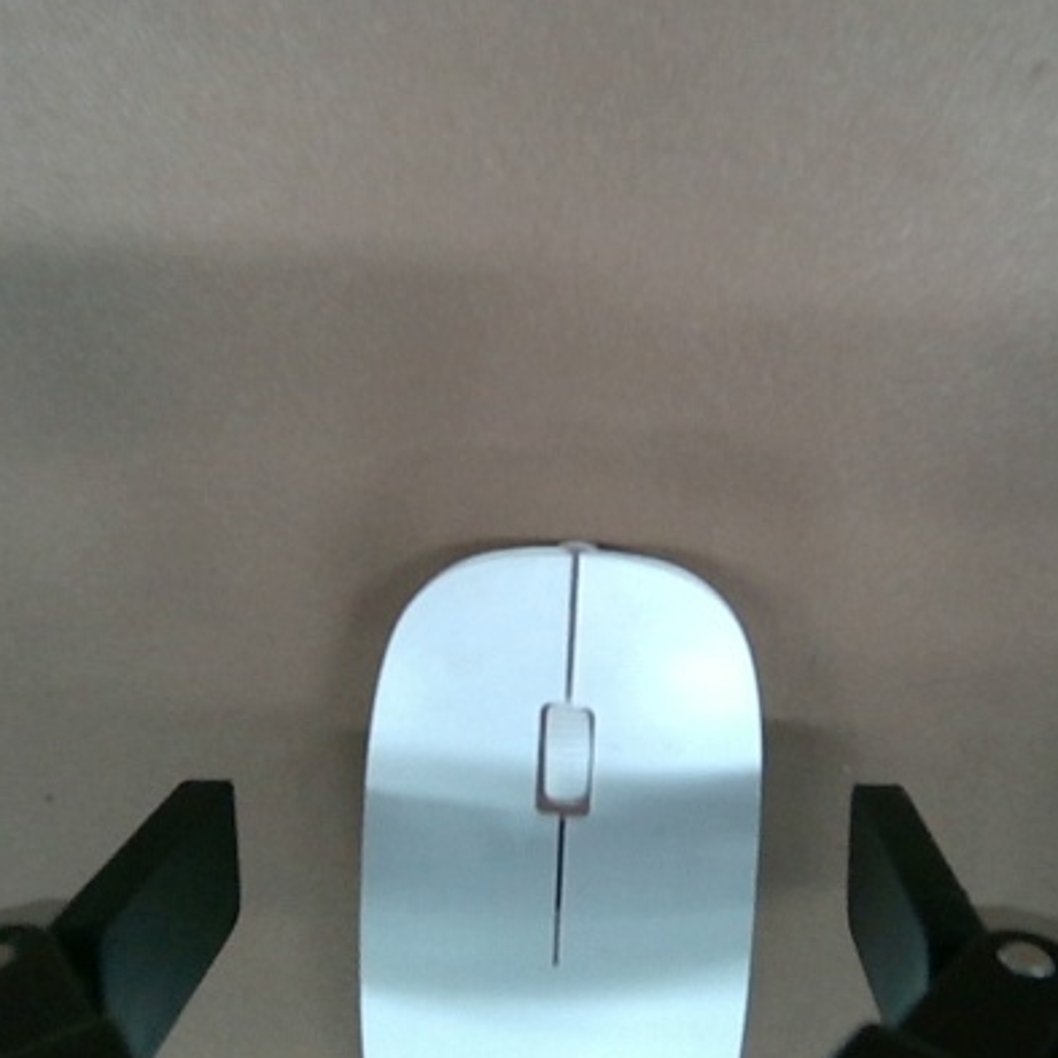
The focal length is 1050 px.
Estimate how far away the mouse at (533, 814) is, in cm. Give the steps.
Physical span ≈ 5.5 cm
Endpoints: (364, 814), (757, 814)
Span in the image = 757 - 364 = 393 px
Depth = focal length · physical span / span in the image = 1050 · 5.5 / 393 = 14.7 cm
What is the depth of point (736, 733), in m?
0.142
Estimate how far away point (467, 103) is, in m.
0.146
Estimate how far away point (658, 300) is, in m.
0.152
